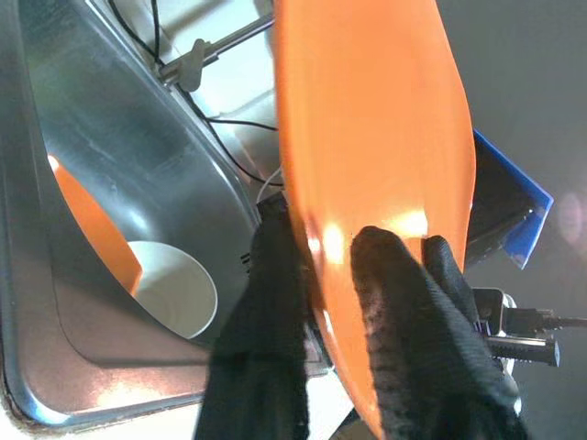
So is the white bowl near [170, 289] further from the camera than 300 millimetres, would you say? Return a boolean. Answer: True
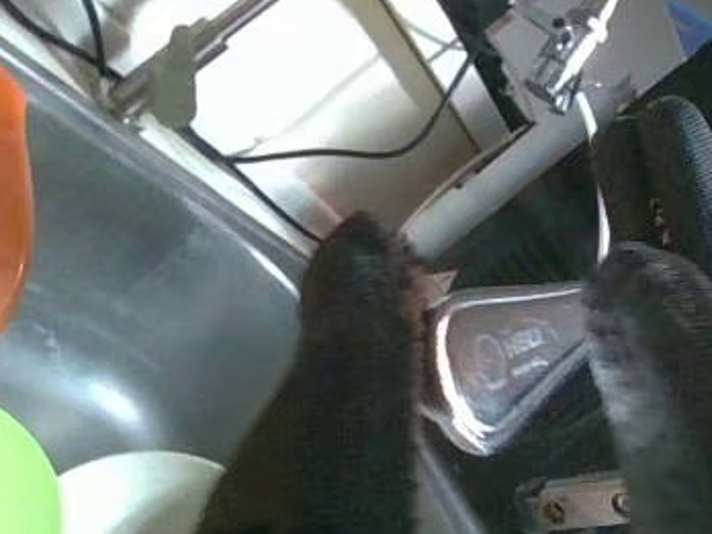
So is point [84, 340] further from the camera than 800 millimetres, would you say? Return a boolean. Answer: False
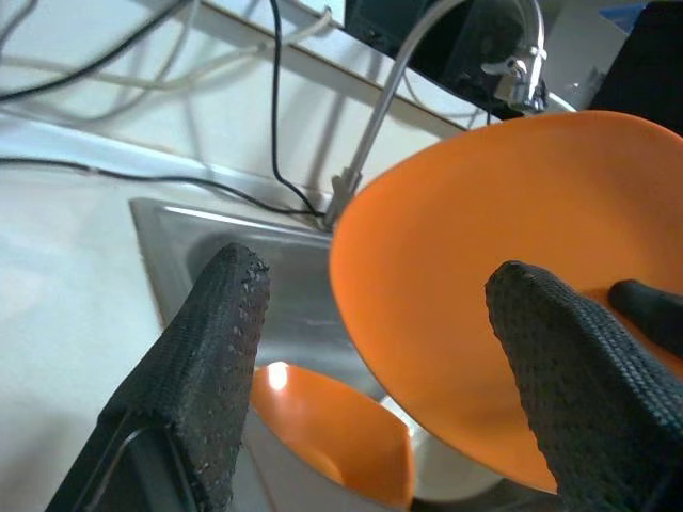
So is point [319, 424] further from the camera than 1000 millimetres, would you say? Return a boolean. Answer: False
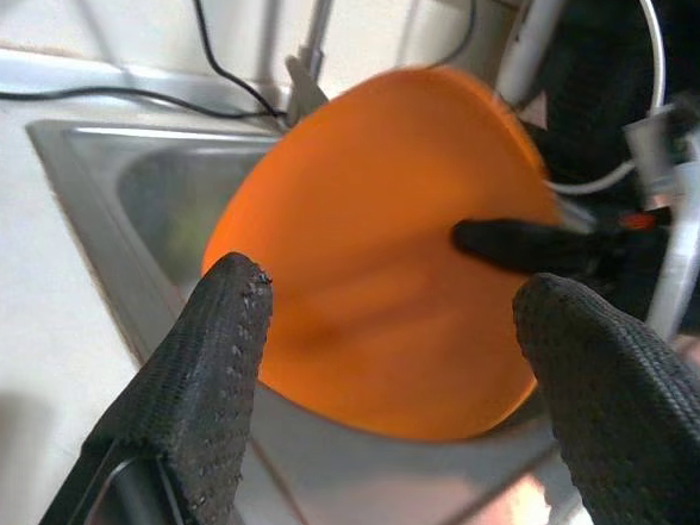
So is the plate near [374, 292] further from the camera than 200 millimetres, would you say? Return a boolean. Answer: True
